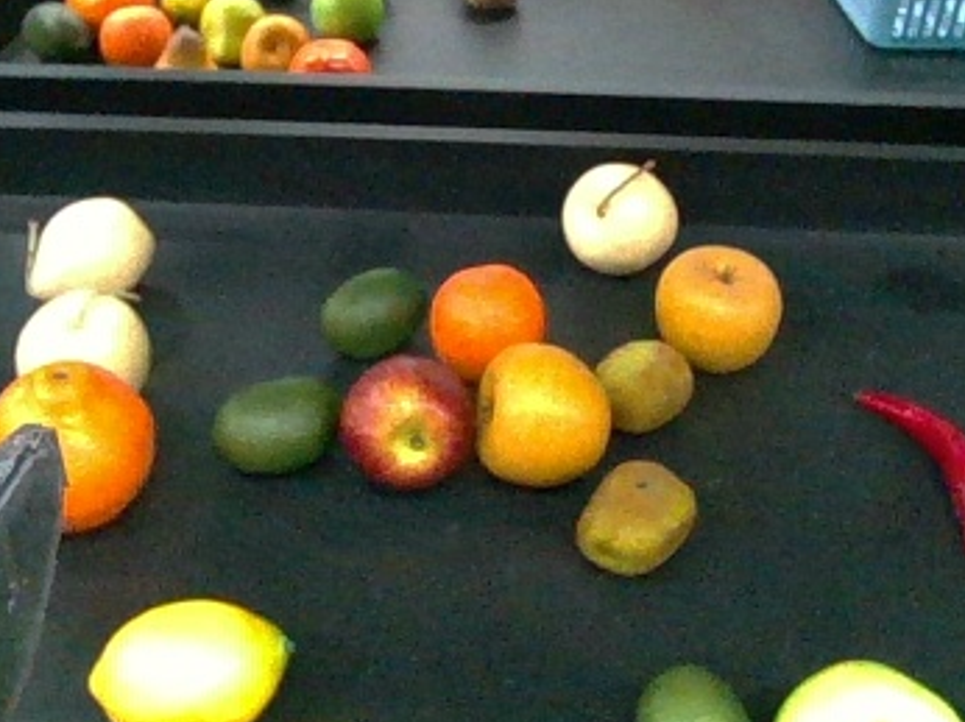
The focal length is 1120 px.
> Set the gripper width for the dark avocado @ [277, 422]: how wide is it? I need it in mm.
Roughly 76 millimetres.
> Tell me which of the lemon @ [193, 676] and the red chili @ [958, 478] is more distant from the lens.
The more distant is the red chili.
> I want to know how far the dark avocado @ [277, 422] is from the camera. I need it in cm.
It's 68.4 centimetres away.
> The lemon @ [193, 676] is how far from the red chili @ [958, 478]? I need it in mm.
Roughly 453 millimetres.
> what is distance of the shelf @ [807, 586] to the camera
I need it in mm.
Looks like 616 millimetres.
